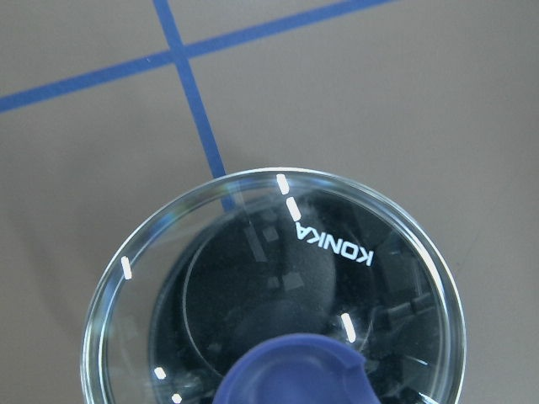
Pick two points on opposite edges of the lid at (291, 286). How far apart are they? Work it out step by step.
Physical size: about 18.8 cm
Edge pixels: (98, 286), (454, 286)
Apparent size = 454 - 98 = 356 px
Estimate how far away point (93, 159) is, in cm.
28.1
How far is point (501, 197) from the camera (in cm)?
33.0
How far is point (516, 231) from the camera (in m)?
0.33
